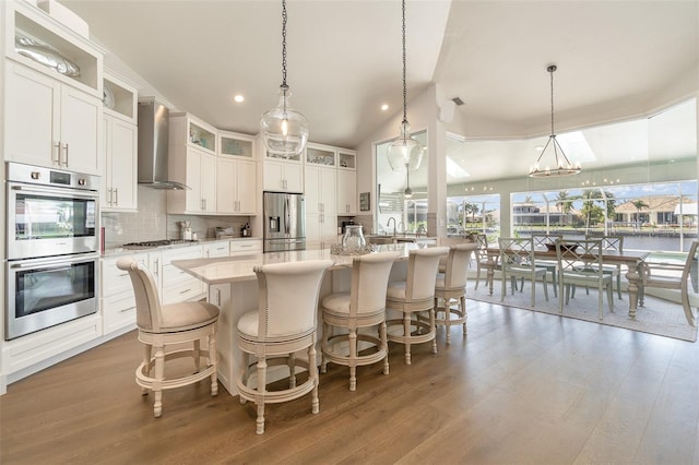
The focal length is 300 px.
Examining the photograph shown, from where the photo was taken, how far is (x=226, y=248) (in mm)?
4836

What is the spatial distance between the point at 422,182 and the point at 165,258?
393 centimetres

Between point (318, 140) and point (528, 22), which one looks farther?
point (318, 140)

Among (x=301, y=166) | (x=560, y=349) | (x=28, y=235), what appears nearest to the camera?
(x=28, y=235)

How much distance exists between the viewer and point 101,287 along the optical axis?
284cm

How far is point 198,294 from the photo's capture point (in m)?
4.42

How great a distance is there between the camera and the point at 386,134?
18.8ft

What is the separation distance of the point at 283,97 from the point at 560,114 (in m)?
4.90

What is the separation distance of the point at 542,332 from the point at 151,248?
436cm

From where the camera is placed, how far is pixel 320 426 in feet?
5.53

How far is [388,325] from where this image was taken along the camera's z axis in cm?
275

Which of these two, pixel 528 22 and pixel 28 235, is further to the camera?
pixel 528 22

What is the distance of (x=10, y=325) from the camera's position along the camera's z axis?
6.95ft

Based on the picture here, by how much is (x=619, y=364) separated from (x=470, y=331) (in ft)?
3.88

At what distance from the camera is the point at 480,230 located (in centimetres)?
609

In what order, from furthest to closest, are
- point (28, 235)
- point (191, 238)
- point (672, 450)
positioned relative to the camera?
point (191, 238), point (28, 235), point (672, 450)

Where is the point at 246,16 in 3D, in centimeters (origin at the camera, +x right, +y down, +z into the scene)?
(-114, -238, 333)

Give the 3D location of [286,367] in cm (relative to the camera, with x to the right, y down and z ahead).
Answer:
(-46, 99, 222)

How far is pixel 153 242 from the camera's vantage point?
3895 mm

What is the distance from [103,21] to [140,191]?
74.2 inches

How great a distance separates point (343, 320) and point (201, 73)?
3.83 meters

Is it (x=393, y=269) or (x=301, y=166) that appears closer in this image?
(x=393, y=269)

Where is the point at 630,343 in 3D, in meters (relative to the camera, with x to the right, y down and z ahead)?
(2.65, 1.05, 2.85)
